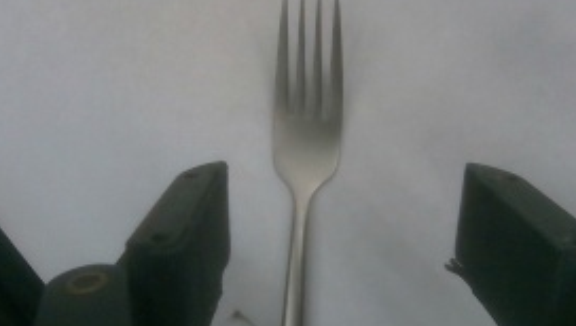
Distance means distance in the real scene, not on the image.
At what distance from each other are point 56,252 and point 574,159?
186 mm

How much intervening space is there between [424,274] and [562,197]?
53 millimetres

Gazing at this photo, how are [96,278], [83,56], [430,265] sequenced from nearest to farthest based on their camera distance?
[96,278] → [430,265] → [83,56]

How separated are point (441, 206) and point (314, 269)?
49 mm

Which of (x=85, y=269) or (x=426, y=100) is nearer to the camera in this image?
(x=85, y=269)

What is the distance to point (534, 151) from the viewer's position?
0.509 feet

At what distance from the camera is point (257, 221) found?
0.163m

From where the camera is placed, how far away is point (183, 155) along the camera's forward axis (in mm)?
168

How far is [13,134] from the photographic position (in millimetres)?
175

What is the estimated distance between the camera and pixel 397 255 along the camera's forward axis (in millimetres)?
157

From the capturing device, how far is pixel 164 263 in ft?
0.229

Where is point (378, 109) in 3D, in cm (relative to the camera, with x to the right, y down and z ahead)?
(3.2, -1.9, 16.2)

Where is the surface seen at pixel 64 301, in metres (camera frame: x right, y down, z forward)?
(-0.030, 0.019, 0.063)

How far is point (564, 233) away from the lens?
69mm

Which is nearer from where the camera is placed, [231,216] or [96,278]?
[96,278]

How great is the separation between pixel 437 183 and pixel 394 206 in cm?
1.7

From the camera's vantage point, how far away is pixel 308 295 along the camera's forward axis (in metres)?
0.159

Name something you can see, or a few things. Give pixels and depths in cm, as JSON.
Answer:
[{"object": "slim silver metal fork", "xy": [303, 164], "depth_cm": 16.1}]
